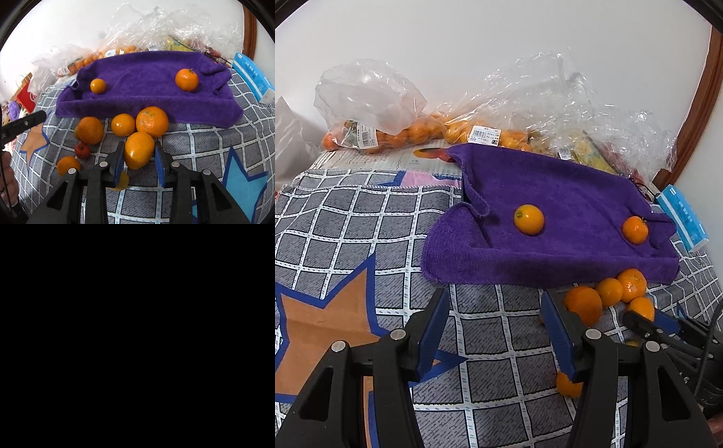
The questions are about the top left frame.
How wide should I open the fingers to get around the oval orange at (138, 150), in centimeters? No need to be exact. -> 3 centimeters
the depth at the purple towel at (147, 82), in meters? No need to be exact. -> 0.21 meters
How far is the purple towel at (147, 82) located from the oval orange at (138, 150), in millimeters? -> 156 millimeters
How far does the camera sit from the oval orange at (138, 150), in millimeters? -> 100 millimeters
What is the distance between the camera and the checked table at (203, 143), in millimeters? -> 118 millimeters
